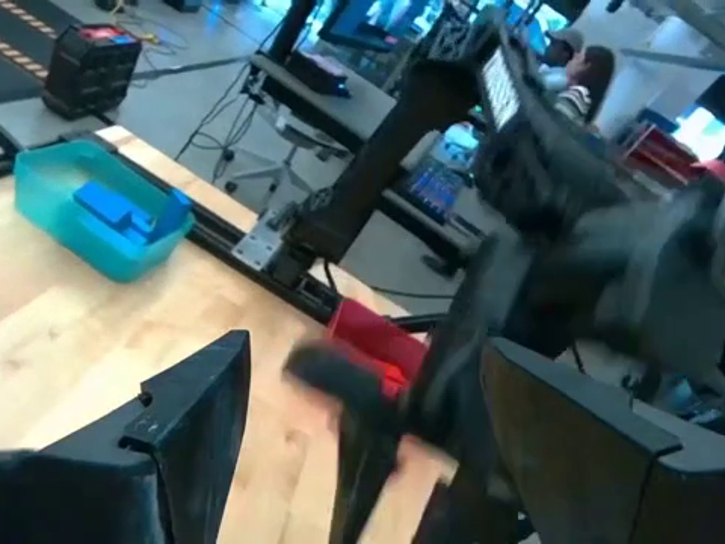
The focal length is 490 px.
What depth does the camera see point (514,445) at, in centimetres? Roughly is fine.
10 centimetres or so.
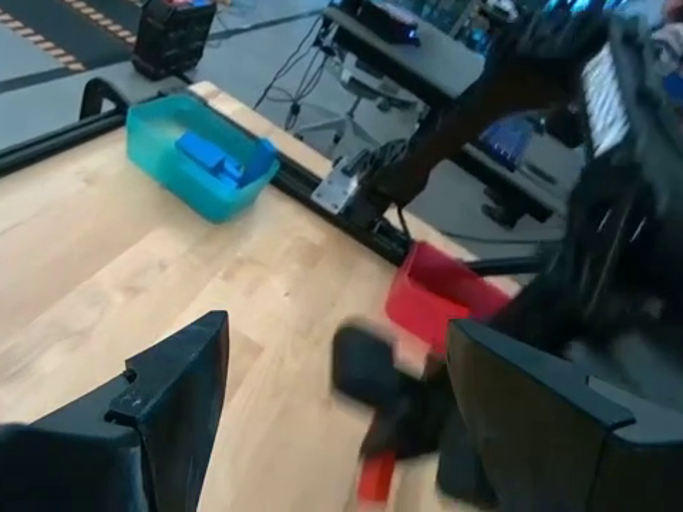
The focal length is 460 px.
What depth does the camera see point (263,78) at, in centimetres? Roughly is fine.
319 centimetres or so.
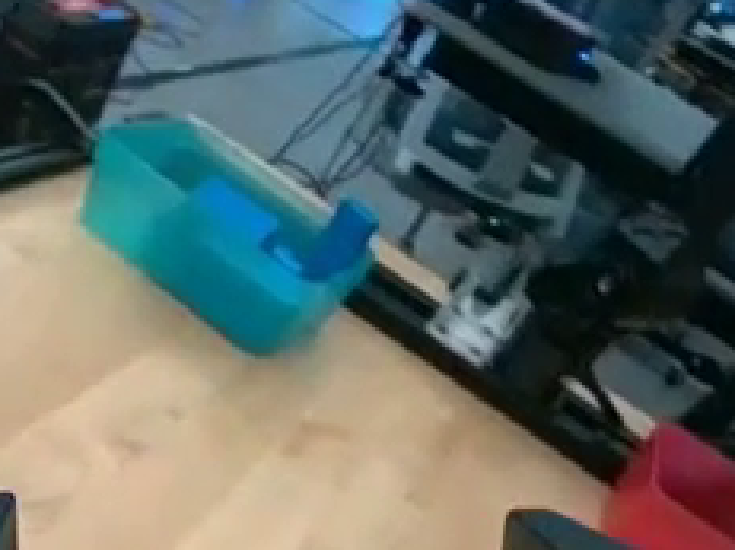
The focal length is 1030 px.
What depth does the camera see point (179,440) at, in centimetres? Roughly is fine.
56 centimetres or so.
